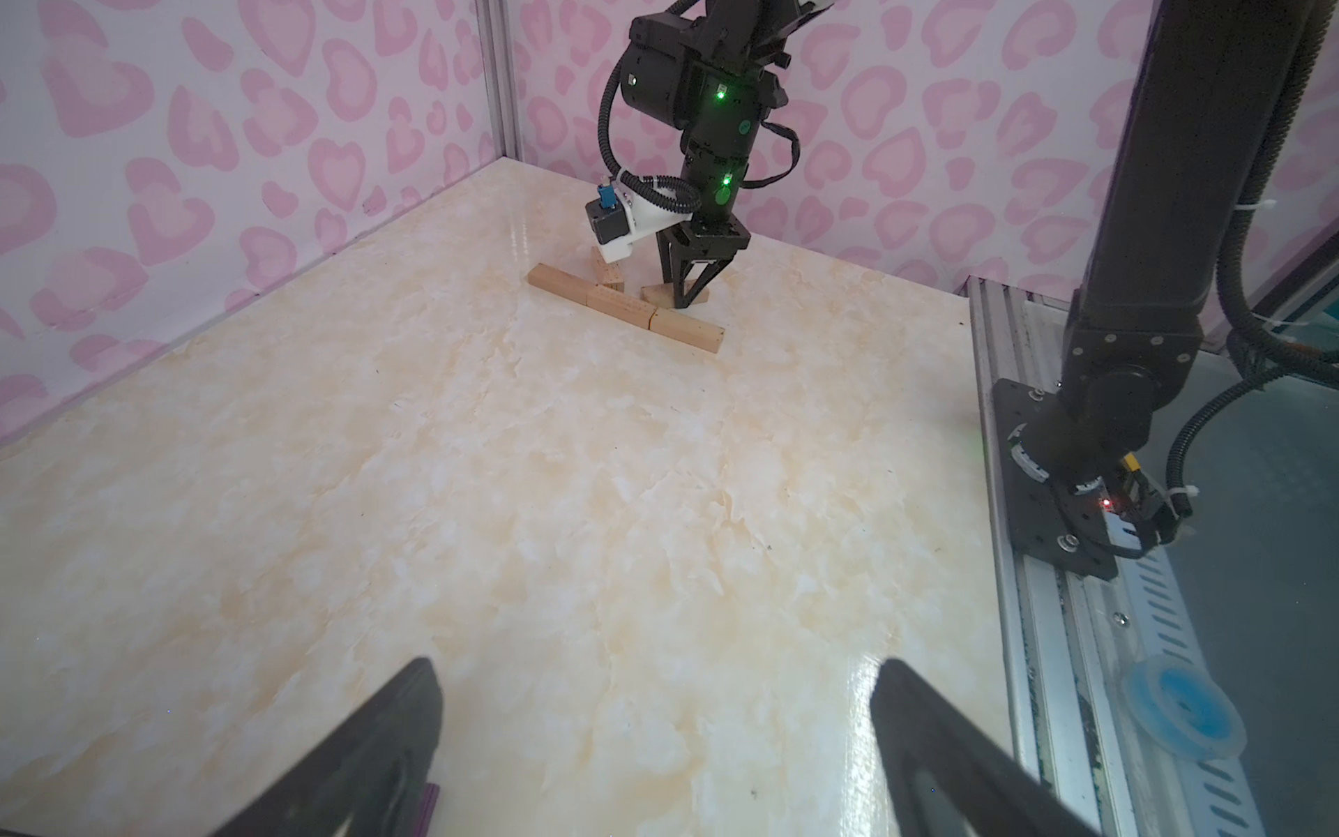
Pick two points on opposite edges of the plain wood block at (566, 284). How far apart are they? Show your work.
True size ~ 7.0 cm
Edge pixels: (531, 271), (587, 293)
Apparent size = sqrt((587 - 531)**2 + (293 - 271)**2) = 60 px
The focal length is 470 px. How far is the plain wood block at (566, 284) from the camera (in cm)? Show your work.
Distance from the camera = focal length * true size / apparent size = 470 * 7.0 / 60 = 54.8 cm
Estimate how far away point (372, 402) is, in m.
0.402
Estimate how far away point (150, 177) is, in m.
0.400
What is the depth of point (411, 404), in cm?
40.5
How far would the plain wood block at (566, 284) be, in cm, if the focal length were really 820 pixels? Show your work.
Distance from the camera = focal length * true size / apparent size = 820 * 7.0 / 60 = 95.7 cm
